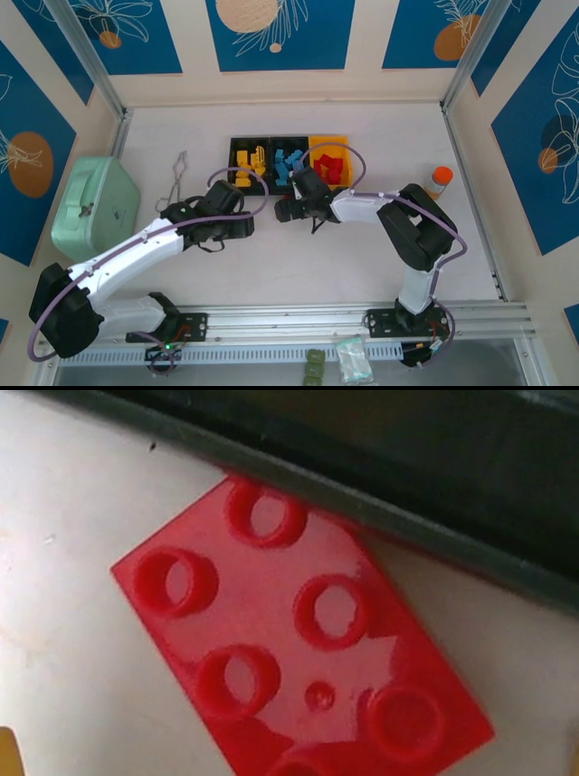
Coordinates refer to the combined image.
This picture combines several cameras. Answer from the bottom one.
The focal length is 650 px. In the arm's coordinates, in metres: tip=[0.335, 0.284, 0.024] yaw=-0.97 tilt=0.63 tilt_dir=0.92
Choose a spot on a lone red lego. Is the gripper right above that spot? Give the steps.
Lone red lego: pixel (303, 667)
Where the gripper would land: (300, 763)
Offset right in the image ≈ 0.002 m
Offset up in the image ≈ 0.014 m
Image right, in the arm's axes = (cos(yaw), sin(yaw)) = (cos(-0.97), sin(-0.97)) = (0.565, -0.825)
Image up, in the arm's axes = (-sin(yaw), cos(yaw)) = (0.825, 0.565)
Move = offset right * image right + offset up * image up = 0.002 * (0.565, -0.825) + 0.014 * (0.825, 0.565) = (0.013, 0.006) m
Goal = tip + move = (0.335, 0.284) + (0.013, 0.006) = (0.348, 0.290) m
Distance to move = sqrt(0.013^2 + 0.006^2) = 0.014 m
Lined up (within 0.02 m)? 0.014 < 0.02, so yes
